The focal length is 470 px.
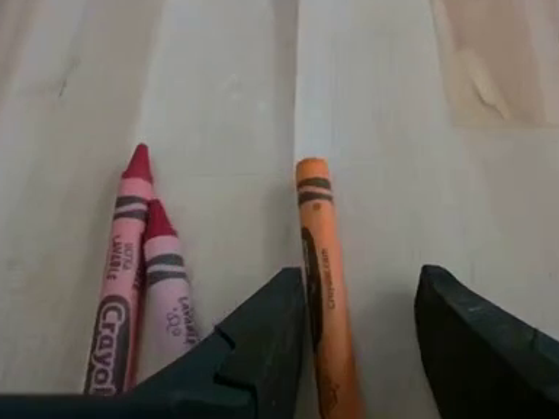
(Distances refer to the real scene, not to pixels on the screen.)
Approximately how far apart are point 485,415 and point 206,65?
0.102 m

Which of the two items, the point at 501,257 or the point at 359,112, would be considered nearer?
the point at 501,257

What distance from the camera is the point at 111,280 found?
9.7 centimetres

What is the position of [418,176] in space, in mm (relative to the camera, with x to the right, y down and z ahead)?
(31, -7, 104)

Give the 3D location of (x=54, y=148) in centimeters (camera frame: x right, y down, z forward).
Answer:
(-5.3, -1.4, 11.8)

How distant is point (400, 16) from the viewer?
12.6 centimetres

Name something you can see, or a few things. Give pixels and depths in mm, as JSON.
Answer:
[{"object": "orange crayon", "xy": [324, 308], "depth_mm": 89}]

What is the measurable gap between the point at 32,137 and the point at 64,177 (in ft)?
0.052

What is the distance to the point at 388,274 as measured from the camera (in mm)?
94

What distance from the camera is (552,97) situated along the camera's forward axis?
0.109 m

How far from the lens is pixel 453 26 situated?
0.122 meters

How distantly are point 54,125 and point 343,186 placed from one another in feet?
0.238

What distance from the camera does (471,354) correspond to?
0.069 metres

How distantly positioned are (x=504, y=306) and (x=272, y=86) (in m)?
0.074

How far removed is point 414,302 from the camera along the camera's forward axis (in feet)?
0.299

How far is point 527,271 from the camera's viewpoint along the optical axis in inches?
3.59

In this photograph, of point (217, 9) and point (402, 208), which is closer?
point (402, 208)

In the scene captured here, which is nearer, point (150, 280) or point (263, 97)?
point (150, 280)
